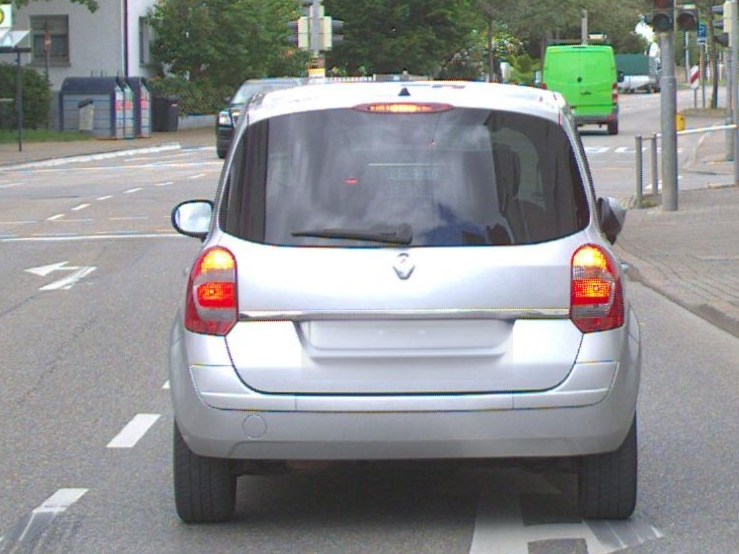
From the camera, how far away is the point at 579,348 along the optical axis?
11483mm

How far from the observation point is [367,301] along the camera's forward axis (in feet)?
37.6

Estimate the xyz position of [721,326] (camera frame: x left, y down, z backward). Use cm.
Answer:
(-234, 33, -2269)

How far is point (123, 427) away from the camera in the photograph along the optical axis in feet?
52.6

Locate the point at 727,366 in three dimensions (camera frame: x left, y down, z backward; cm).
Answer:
(-205, 51, -1959)

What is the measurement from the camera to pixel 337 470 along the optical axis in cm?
1152

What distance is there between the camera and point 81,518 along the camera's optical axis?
12.6 m

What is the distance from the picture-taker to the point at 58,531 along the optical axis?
12.3 m

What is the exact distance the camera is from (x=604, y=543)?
468 inches

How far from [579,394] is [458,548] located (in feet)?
2.33

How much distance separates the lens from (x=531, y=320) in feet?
37.7

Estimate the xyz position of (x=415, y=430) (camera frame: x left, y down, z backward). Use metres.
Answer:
(-0.15, 0.51, -11.45)

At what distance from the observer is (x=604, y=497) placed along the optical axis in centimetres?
1189
